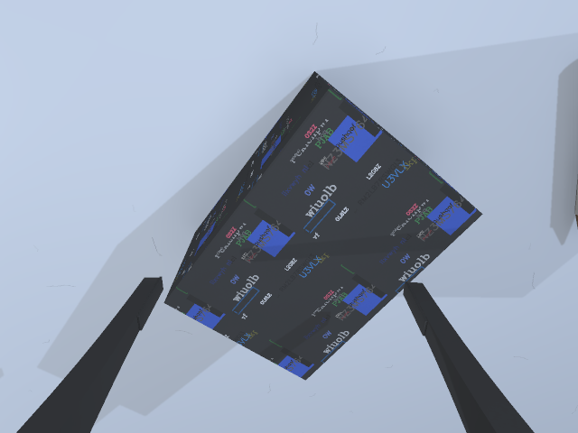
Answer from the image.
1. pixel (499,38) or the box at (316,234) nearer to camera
the box at (316,234)
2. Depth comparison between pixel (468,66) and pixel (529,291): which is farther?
pixel (529,291)
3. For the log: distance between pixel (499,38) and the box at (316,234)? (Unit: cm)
15.4 centimetres
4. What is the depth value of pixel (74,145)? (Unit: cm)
23.5 centimetres
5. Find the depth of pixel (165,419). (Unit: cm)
34.0 centimetres
